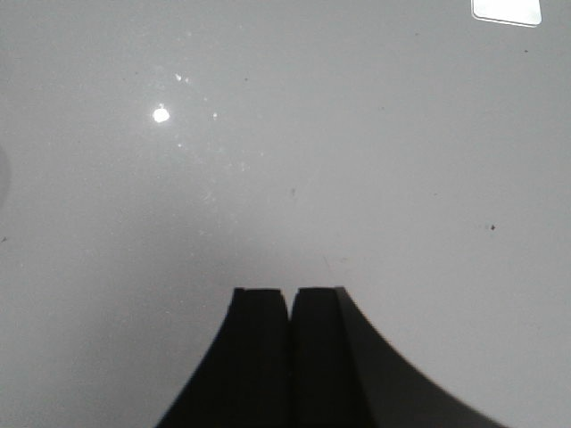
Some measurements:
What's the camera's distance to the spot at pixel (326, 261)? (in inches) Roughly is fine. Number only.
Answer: 12
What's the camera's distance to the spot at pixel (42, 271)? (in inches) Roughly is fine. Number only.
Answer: 12
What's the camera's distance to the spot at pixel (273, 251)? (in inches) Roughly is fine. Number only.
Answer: 12
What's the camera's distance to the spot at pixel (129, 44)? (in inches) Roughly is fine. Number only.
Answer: 14
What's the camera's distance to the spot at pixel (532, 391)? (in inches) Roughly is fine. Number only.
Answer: 11
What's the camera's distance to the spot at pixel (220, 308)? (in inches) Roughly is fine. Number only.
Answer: 12
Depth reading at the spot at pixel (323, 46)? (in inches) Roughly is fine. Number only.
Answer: 15
